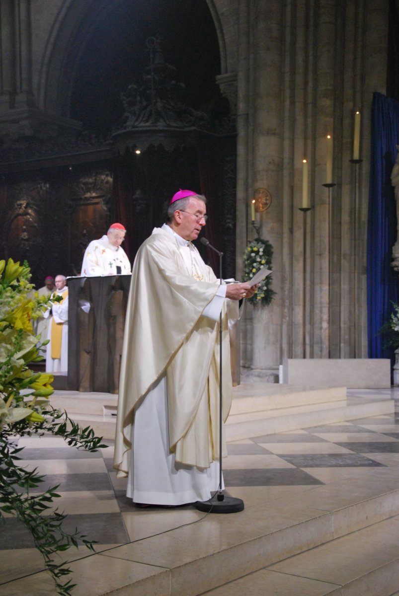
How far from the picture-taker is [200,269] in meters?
4.20

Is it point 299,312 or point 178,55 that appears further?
point 178,55

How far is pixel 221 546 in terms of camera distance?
122 inches

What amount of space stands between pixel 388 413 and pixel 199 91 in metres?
8.69

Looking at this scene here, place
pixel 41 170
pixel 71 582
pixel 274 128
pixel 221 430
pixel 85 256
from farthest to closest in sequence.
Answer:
1. pixel 41 170
2. pixel 274 128
3. pixel 85 256
4. pixel 221 430
5. pixel 71 582

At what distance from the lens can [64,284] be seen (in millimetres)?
10156

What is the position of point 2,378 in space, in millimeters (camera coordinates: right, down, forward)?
(-489, 199, 1830)

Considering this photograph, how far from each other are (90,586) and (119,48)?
14.5 m

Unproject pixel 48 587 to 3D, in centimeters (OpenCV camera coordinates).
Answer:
(-53, 102, 260)

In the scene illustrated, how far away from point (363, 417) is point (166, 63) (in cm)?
755

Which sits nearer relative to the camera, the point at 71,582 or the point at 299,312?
the point at 71,582

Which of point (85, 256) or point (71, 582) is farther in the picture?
point (85, 256)

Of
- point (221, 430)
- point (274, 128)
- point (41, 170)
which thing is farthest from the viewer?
point (41, 170)

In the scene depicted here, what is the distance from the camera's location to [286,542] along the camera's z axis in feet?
11.2

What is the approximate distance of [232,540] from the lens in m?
3.19

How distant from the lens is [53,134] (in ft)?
49.5

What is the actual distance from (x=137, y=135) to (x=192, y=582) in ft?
32.9

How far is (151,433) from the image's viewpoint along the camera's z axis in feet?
12.3

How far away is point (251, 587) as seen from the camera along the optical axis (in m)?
3.05

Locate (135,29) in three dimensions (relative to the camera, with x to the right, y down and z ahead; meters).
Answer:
(-1.33, -5.58, 15.33)

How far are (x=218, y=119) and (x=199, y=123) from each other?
3.14 feet

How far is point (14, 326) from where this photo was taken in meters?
1.88

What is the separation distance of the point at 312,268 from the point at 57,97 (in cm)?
682
